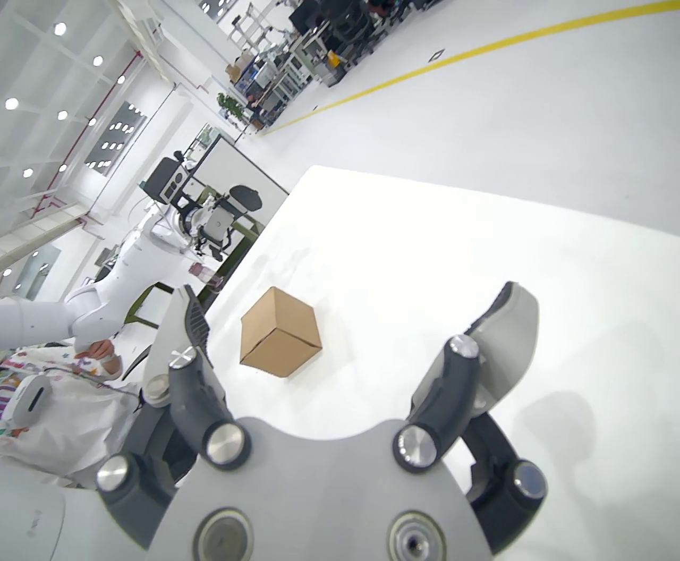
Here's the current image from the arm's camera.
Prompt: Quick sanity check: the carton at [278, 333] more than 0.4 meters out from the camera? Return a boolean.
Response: False

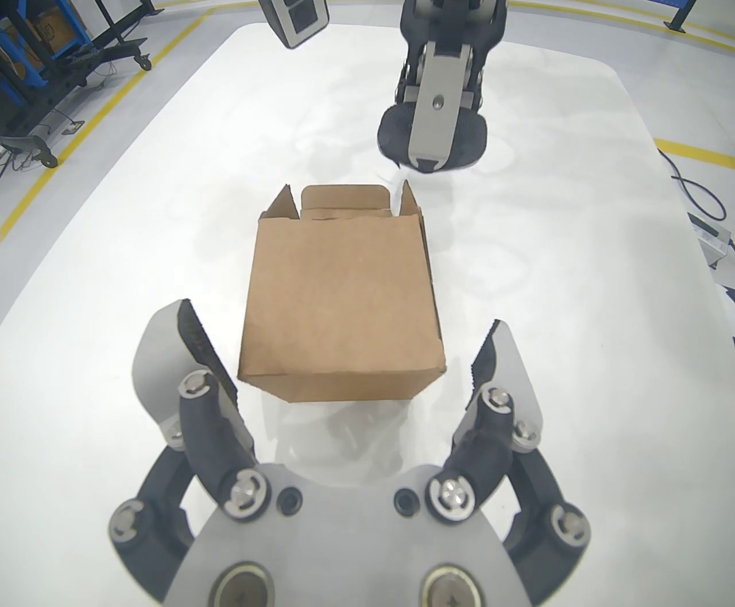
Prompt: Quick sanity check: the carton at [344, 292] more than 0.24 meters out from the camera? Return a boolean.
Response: False

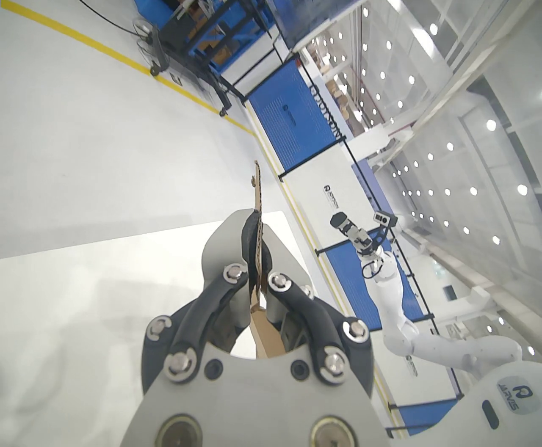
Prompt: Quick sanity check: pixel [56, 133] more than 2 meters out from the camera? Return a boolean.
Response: False

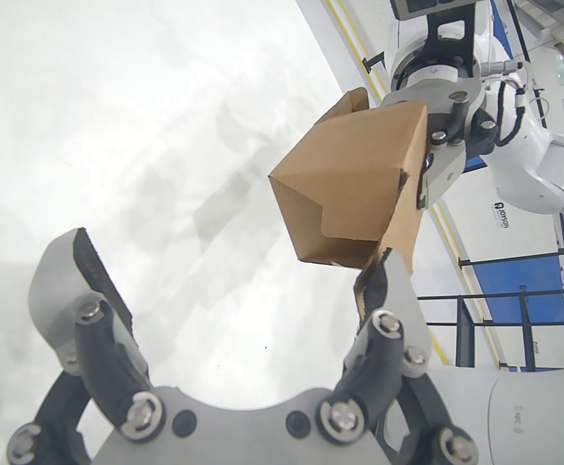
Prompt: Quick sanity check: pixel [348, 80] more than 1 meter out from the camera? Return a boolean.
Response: True

